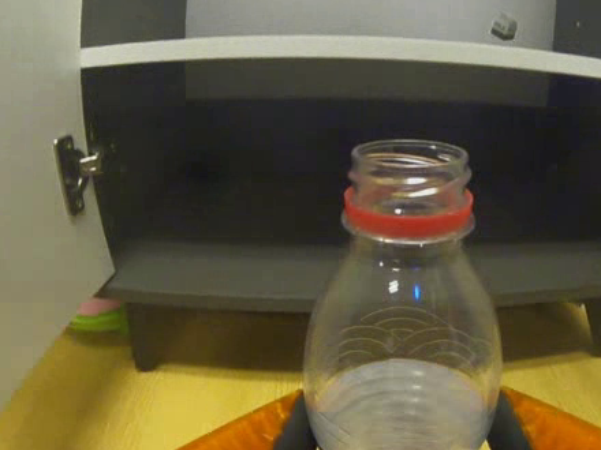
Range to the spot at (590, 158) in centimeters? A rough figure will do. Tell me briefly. The spot at (590, 158) is at a depth of 38 cm.
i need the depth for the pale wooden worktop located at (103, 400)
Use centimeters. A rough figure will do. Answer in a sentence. From the viewpoint of this photo, the pale wooden worktop located at (103, 400) is 35 cm away.
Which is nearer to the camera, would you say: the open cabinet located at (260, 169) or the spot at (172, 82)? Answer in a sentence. Weighing the open cabinet located at (260, 169) against the spot at (172, 82) for camera distance, the nearer is the spot at (172, 82).
